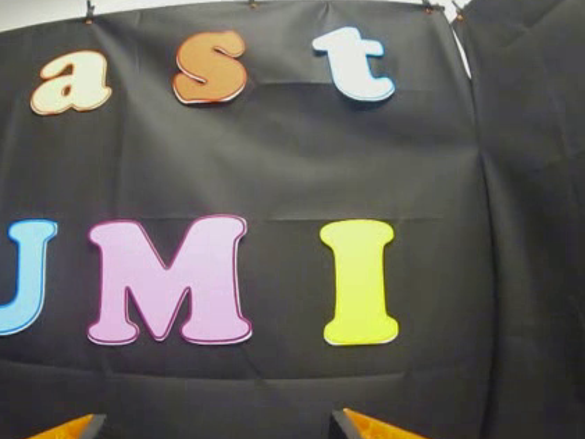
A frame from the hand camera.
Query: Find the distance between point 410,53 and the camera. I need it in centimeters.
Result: That's 111.6 centimeters.
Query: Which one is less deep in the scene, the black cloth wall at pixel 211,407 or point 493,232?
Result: The black cloth wall at pixel 211,407, it seems.
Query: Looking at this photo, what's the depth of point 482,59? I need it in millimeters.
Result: Point 482,59 sits about 1028 millimeters away.
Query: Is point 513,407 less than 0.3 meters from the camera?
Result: nope
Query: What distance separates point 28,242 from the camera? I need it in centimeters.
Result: About 88.0 centimeters.
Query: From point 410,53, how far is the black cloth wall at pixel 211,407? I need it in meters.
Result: Estimated: 1.076 meters.
